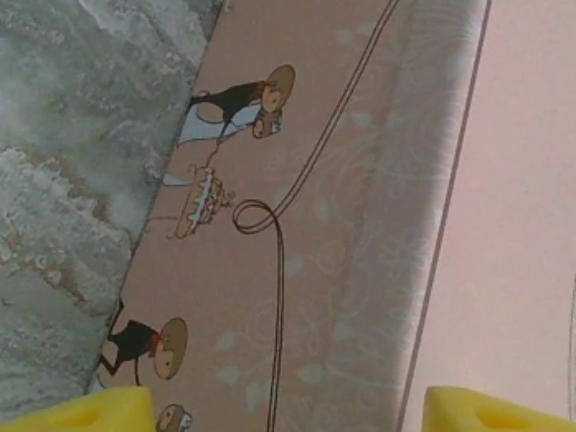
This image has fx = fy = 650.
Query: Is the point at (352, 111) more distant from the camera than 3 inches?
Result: yes
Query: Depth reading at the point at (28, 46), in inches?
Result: 5.6 inches
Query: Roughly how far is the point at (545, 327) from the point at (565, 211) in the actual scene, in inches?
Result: 1.0 inches
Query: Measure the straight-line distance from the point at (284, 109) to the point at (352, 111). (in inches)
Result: 0.8 inches
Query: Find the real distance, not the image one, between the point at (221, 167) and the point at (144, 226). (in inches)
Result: 1.2 inches
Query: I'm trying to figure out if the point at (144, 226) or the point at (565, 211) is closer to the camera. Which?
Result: the point at (565, 211)
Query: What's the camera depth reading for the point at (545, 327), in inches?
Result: 5.2 inches
